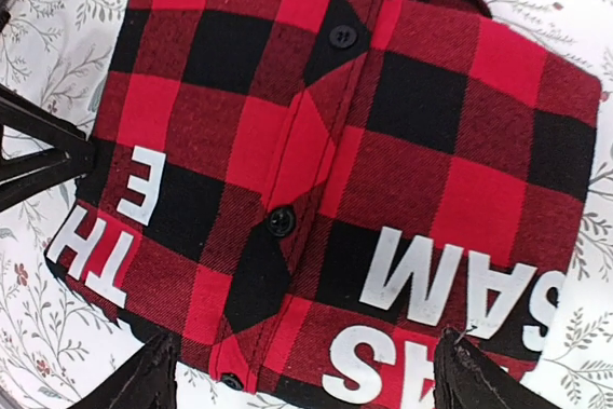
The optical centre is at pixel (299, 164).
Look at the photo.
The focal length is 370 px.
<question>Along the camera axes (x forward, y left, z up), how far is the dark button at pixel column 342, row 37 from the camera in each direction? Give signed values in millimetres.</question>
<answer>[155, -19, 56]</answer>
